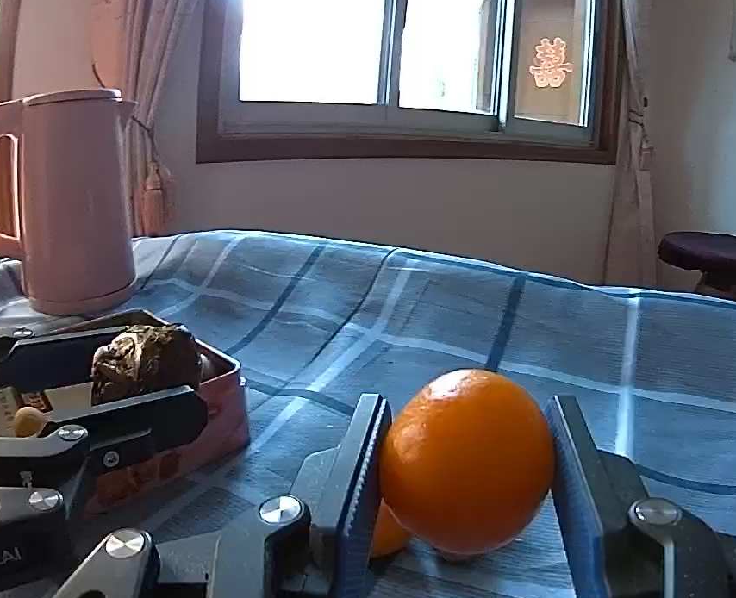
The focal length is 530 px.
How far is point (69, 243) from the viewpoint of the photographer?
0.488 meters

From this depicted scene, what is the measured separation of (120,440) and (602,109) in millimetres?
2394

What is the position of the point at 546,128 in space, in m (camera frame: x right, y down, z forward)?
(0.710, -0.691, 1.973)

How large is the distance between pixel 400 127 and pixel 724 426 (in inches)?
57.23

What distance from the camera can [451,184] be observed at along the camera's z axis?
1698 mm

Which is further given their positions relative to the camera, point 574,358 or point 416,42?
point 416,42

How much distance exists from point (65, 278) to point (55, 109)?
0.559 ft

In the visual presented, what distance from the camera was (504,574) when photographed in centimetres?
20.7

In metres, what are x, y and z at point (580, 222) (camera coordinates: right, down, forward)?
(0.914, -0.329, 2.142)

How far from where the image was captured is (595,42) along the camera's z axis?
1.965m

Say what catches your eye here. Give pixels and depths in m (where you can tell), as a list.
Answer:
- dark fruit [147, 360]: 0.156 m
- tin [216, 412]
- small orange [393, 534]

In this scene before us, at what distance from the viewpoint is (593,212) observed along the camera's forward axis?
2174 mm

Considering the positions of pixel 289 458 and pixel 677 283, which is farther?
pixel 677 283

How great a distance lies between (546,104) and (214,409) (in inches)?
83.42

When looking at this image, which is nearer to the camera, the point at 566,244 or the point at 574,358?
the point at 574,358

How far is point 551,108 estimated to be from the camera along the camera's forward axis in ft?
6.710

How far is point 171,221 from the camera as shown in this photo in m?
1.146

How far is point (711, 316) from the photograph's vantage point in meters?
0.364
